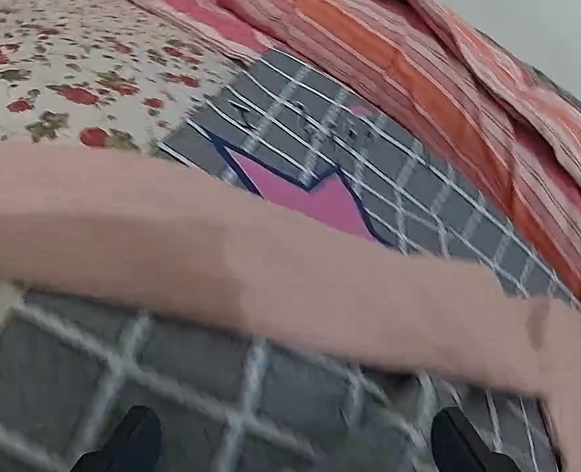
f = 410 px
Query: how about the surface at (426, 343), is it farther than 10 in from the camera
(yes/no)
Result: No.
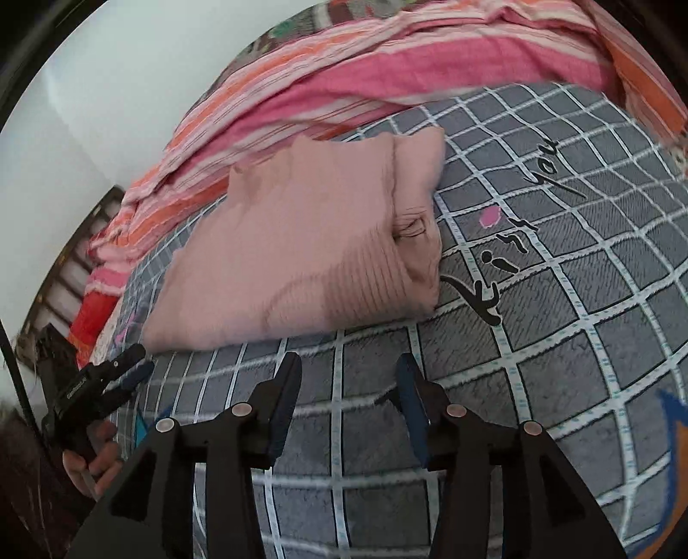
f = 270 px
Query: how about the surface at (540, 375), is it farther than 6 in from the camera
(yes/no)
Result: No.
